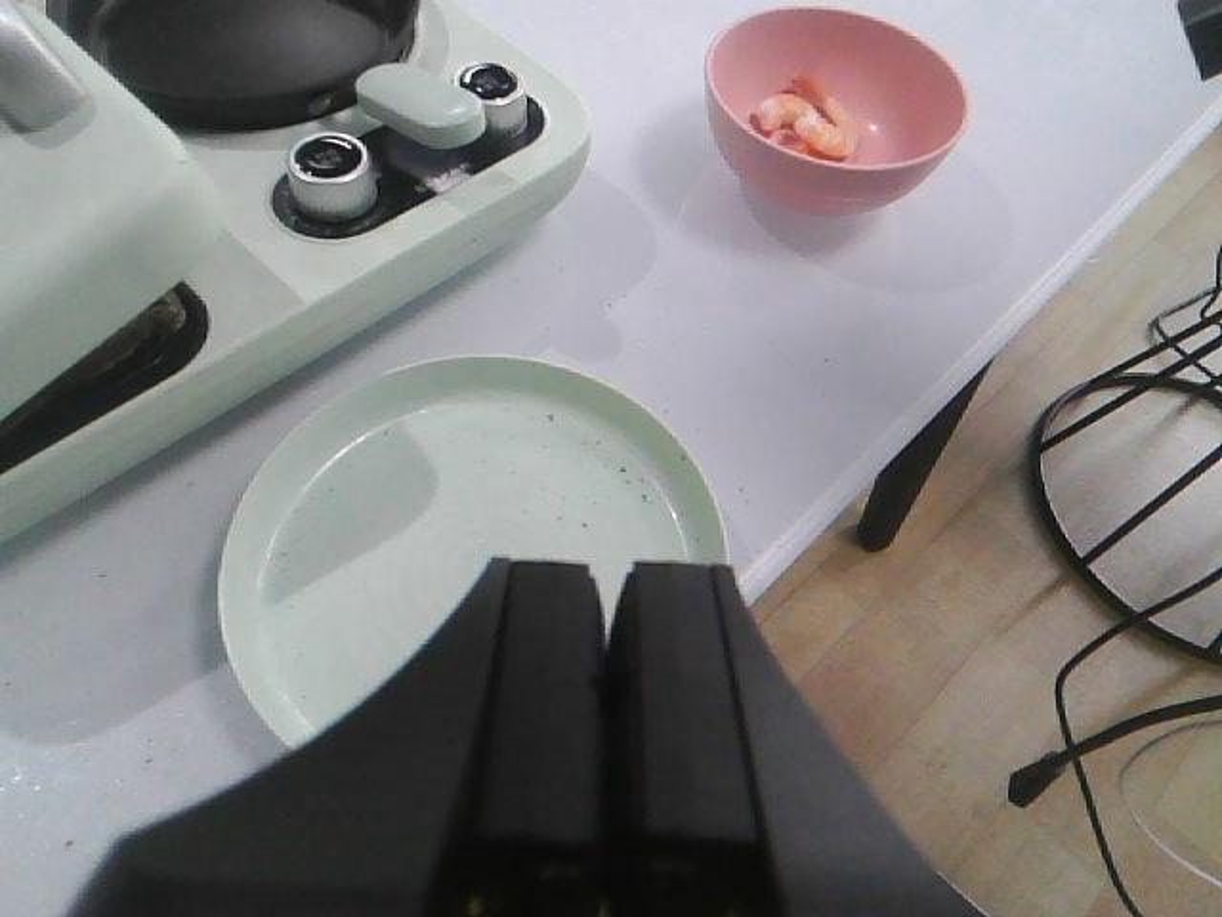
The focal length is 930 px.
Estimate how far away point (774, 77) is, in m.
0.523
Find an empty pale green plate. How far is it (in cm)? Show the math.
Position in the image: (461, 516)
Endpoints: (218, 608), (667, 430)
Apparent size = √((667 - 218)² + (608 - 430)²) = 483 px
True size ≈ 18.0 cm
Depth = focal length · true size / apparent size = 930 · 18.0 / 483 = 34.7 cm
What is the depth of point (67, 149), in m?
0.294
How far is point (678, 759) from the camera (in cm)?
7.7
